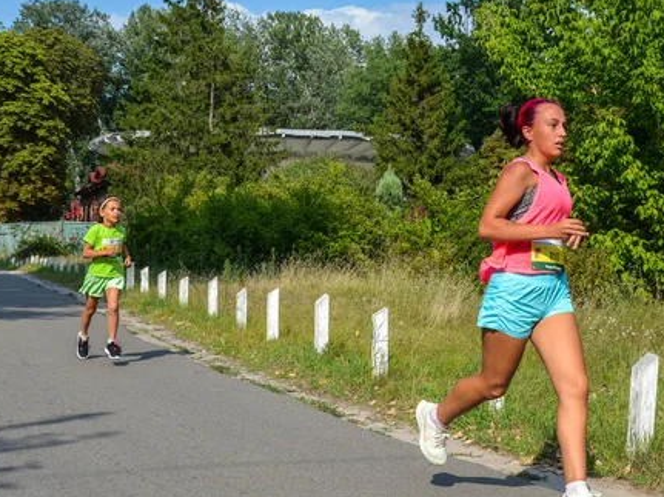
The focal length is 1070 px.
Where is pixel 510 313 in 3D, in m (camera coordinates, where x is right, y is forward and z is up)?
(0.87, 5.16, -0.31)

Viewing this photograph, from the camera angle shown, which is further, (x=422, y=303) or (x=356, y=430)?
(x=422, y=303)

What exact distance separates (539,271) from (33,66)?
64.4 m

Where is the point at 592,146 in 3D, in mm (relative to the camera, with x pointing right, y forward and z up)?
(5340, 21811, 2085)

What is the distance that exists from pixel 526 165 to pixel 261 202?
20.0 m

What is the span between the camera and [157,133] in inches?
2082

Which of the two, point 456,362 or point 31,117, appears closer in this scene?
point 456,362

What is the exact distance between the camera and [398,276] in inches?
791

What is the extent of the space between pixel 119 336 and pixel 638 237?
1246 cm

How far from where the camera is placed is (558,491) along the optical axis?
599cm

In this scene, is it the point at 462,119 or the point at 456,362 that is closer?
the point at 456,362

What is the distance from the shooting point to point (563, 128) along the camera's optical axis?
210 inches

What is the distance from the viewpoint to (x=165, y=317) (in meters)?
17.4

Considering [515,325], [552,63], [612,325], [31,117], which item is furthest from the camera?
[31,117]

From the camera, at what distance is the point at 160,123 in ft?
173

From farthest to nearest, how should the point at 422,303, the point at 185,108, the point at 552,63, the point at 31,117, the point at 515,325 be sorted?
the point at 31,117, the point at 185,108, the point at 552,63, the point at 422,303, the point at 515,325

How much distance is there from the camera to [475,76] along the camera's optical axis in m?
62.9

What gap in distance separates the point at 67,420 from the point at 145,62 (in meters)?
49.1

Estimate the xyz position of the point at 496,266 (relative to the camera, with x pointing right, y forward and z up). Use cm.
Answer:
(81, 523, -9)

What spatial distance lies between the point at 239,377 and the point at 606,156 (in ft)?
42.6

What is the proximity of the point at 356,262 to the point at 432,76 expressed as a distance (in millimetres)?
35519

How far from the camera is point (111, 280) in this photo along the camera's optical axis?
11894 millimetres

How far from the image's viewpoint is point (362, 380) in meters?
9.84
